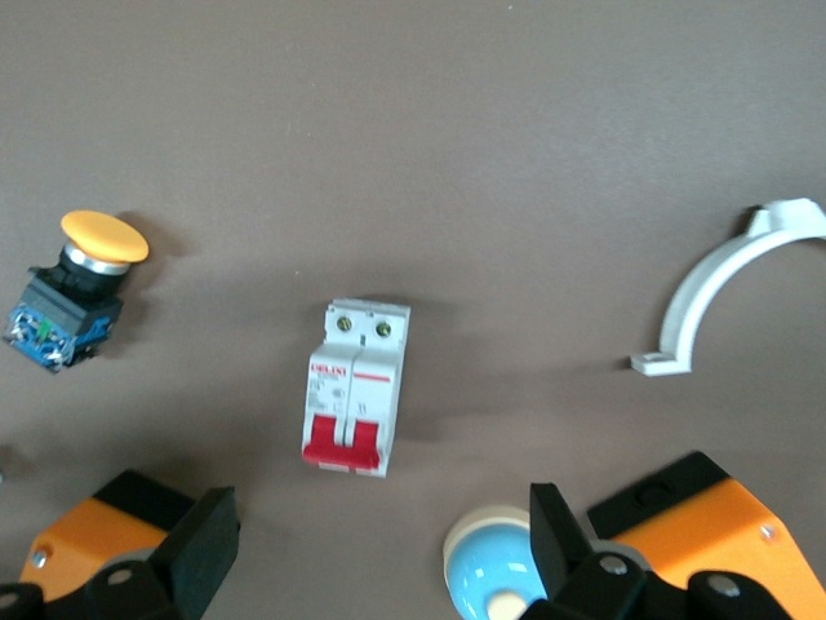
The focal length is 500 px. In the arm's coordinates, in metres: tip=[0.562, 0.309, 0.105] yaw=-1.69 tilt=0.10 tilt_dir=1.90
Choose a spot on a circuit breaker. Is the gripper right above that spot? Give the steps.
Circuit breaker: at (355, 389)
Going straight down, the gripper lands at: (411, 391)
Gap right in the image ≈ -0.017 m
Gap up in the image ≈ 0.021 m
Image right, in the arm's axes = (cos(yaw), sin(yaw)) = (cos(-1.69), sin(-1.69)) = (-0.119, -0.993)
Image up, in the arm's axes = (-sin(yaw), cos(yaw)) = (0.993, -0.119)
Move = gap right · image right + gap up · image up = -0.017 · (-0.119, -0.993) + 0.021 · (0.993, -0.119) = (0.023, 0.014) m
Goal = tip + move = (0.562, 0.309) + (0.023, 0.014) = (0.585, 0.323) m
Length of the move = √(0.023² + 0.014²) = 0.027 m
Lined up (within 0.02 m)? 0.027 ≥ 0.02, so no
